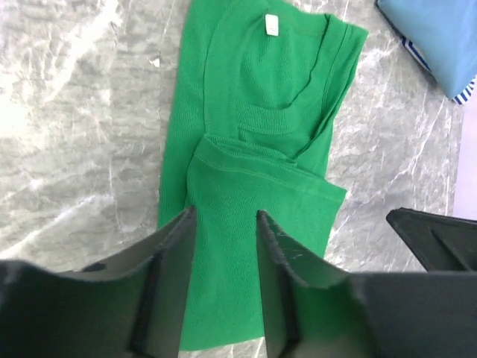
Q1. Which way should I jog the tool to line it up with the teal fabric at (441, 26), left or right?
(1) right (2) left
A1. 1

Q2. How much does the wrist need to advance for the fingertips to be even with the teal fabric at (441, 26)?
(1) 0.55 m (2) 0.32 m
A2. 2

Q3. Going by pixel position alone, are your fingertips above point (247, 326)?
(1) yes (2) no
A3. 1

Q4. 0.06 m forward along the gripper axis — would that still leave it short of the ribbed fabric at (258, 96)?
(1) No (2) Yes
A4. 2

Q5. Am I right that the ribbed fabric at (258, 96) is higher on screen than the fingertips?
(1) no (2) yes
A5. 2

